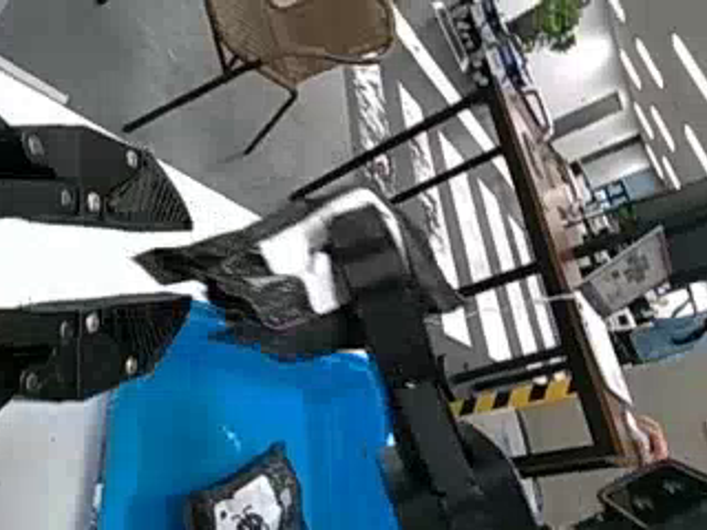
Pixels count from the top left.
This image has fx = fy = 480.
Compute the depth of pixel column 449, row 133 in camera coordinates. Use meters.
5.06 metres
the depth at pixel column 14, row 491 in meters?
0.29 metres
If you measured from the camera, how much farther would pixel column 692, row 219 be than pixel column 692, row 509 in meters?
1.26 metres
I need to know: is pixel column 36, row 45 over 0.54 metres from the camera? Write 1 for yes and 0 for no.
1
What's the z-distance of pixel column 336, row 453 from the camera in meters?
0.52 metres
